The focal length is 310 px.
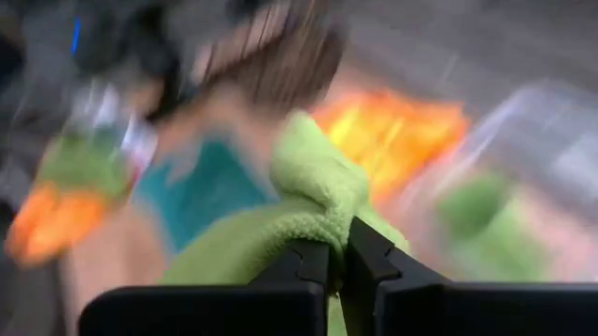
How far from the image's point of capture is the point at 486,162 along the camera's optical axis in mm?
433

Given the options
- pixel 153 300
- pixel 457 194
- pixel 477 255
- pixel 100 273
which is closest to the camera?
pixel 153 300

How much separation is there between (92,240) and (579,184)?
0.84 metres

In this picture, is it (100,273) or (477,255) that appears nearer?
(477,255)

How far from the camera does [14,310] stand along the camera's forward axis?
0.58 m

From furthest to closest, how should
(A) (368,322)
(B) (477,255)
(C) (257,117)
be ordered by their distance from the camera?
(C) (257,117) → (B) (477,255) → (A) (368,322)

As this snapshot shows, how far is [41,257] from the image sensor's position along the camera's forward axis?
0.61 meters

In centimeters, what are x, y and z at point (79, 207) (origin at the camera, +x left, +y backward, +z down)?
(46.6, -65.3, 8.4)

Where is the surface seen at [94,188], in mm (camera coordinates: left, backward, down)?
(430, -647, 44)

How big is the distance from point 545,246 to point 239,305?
44.5 cm

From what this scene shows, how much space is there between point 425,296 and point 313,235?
0.138 feet

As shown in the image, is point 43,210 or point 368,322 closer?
point 368,322

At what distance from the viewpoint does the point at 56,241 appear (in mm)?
624

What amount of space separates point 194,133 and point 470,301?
776mm

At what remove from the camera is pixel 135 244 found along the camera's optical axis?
61.1 centimetres

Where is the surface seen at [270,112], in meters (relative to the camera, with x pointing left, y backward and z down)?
(0.068, -0.742, -0.134)

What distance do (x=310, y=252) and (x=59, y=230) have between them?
0.75 meters

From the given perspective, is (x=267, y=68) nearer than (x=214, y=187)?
No

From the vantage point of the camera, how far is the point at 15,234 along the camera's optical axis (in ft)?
2.01

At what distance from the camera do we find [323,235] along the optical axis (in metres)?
0.08

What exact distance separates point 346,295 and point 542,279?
14.09 inches

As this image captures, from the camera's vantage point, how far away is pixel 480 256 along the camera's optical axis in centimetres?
36.1

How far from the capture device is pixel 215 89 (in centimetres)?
84.4
